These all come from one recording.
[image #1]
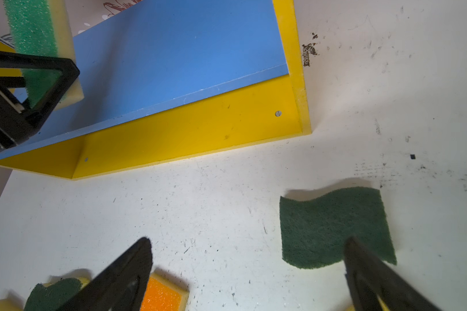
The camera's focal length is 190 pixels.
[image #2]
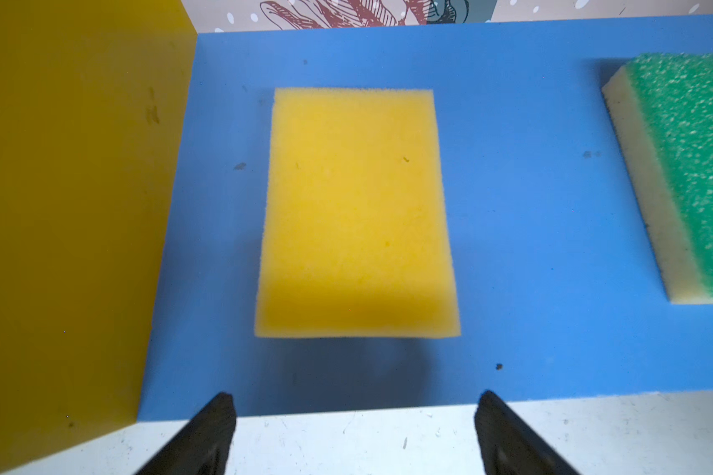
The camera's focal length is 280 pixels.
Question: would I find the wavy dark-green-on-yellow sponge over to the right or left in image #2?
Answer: right

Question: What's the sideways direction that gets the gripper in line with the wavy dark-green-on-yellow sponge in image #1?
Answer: right

